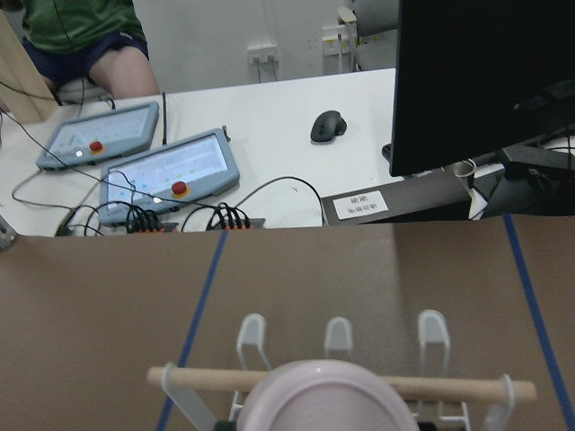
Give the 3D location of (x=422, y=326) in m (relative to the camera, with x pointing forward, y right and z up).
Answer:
(0.301, 0.097, -0.081)

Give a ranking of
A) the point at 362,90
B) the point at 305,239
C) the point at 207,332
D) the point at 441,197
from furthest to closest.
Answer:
the point at 362,90 > the point at 441,197 > the point at 305,239 > the point at 207,332

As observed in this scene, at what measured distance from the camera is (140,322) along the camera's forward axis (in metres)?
0.541

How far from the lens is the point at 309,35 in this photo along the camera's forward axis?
2302 mm

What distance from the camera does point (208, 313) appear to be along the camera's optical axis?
0.533m

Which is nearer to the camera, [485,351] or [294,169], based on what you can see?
[485,351]

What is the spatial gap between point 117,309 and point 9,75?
1.003 m

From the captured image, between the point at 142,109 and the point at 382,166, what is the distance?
698 millimetres

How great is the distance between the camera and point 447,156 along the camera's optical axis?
602 millimetres

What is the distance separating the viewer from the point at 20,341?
55.2cm

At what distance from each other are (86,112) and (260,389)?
1.297 meters

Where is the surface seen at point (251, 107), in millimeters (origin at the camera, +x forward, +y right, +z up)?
(1115, -101, 287)

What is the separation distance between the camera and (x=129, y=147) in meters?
1.018

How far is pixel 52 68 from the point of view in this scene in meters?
1.502

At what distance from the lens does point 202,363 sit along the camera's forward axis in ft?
1.591

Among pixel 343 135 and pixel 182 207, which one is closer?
pixel 182 207

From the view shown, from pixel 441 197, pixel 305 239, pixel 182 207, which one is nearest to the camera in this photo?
pixel 305 239

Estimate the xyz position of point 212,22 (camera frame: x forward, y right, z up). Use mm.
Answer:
(2320, -425, 1069)

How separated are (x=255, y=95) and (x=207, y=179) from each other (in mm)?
398

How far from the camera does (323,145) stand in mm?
932

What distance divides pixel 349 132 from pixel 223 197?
32.8 centimetres

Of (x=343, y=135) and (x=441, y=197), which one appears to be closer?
(x=441, y=197)

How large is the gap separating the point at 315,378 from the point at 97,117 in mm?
1185
